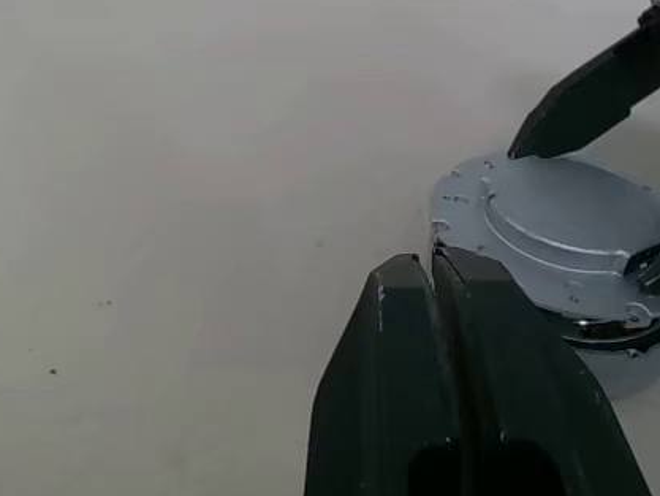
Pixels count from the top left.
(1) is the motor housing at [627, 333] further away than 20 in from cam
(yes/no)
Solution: No.
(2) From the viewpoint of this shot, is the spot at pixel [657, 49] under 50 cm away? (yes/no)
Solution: Yes.
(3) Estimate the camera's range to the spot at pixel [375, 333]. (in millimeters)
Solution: Roughly 73 mm.
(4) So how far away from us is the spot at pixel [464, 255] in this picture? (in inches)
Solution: Roughly 3.7 in.
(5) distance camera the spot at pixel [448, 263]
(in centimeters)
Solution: Roughly 9.1 cm.
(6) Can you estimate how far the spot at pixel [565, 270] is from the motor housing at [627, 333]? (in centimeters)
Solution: Roughly 2.3 cm.
